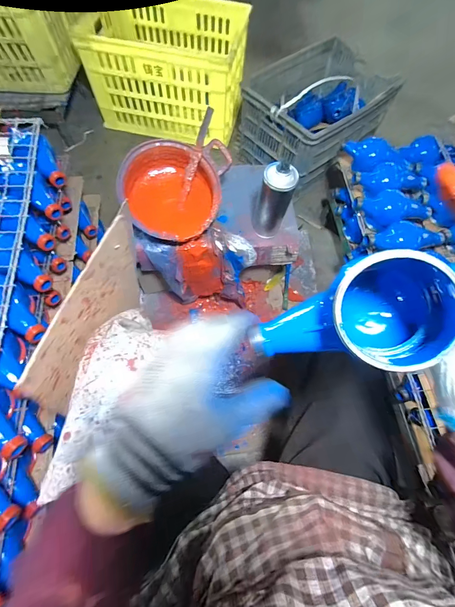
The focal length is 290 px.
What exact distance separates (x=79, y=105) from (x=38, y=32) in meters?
0.314

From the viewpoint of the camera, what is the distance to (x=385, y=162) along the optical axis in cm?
76.4

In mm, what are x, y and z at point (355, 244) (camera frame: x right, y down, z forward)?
(369, -169, 844)

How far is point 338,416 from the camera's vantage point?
42.5 cm

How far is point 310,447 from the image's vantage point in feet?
1.458

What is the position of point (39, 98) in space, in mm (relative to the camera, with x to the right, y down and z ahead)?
(-656, -715, 1022)

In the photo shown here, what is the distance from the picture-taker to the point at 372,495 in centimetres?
40.3

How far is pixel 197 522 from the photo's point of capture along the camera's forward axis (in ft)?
1.198

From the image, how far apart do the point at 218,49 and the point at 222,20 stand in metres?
0.091

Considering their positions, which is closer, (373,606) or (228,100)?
(373,606)

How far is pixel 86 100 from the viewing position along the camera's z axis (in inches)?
47.44

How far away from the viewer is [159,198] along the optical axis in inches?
26.84

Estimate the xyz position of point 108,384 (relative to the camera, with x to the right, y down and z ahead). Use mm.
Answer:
(-150, 102, 369)

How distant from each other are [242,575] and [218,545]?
3.6 cm

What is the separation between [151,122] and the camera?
113.3cm

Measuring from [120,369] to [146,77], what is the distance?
1046 mm

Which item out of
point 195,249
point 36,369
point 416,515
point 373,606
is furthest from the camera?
point 195,249

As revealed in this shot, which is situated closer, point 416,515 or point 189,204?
point 416,515

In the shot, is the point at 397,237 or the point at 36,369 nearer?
the point at 36,369

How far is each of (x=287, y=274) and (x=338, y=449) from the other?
1.936 feet

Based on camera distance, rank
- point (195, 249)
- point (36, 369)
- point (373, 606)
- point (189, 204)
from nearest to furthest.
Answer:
point (373, 606) → point (36, 369) → point (195, 249) → point (189, 204)

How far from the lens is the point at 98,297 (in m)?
0.436

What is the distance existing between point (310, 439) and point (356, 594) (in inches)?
8.53
